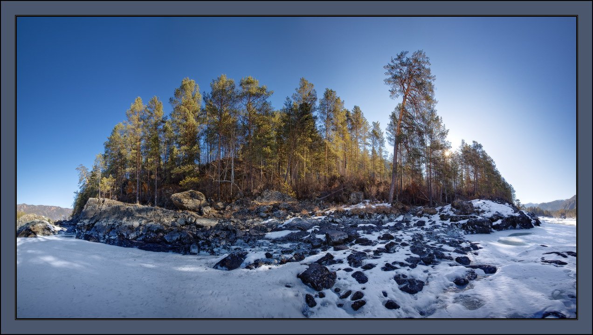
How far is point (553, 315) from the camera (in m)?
2.520
